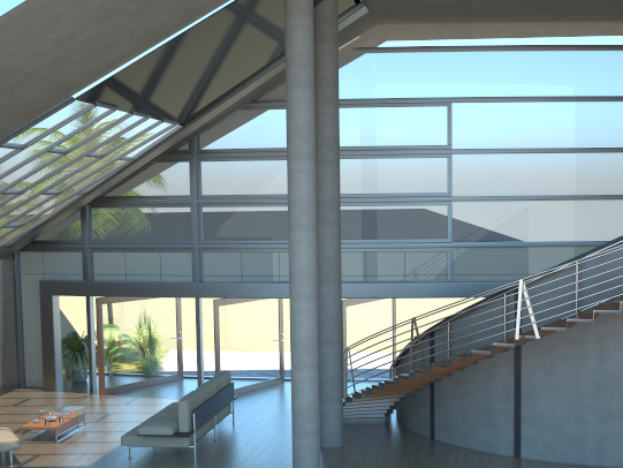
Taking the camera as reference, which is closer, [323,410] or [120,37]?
[120,37]

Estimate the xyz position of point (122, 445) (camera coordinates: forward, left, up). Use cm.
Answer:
(1540, 284, -319)

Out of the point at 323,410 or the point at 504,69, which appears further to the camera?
the point at 504,69

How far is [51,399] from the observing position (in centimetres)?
2034

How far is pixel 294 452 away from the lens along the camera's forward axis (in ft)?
44.8

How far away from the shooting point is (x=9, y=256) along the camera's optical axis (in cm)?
2167

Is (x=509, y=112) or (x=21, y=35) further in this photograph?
(x=509, y=112)

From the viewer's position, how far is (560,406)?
14509mm

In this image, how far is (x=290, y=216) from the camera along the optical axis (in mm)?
13526

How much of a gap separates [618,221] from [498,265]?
2.49 m

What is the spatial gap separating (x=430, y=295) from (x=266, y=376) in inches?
162

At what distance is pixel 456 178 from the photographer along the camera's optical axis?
19478mm

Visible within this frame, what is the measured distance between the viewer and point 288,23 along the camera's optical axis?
529 inches

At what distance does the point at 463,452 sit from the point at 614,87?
26.7 feet

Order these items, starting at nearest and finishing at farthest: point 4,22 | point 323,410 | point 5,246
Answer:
point 4,22 → point 323,410 → point 5,246

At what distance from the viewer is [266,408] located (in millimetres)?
18970

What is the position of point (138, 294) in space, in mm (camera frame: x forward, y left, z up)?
(20462, 3418, -1209)

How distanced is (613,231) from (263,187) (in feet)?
22.4

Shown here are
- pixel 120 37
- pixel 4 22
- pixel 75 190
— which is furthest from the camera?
pixel 75 190

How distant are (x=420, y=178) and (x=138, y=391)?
23.7 ft

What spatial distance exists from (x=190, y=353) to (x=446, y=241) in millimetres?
9190

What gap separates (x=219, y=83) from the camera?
17.2 metres

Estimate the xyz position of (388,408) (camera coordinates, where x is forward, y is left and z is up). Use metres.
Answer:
(17.38, -1.33, -3.00)
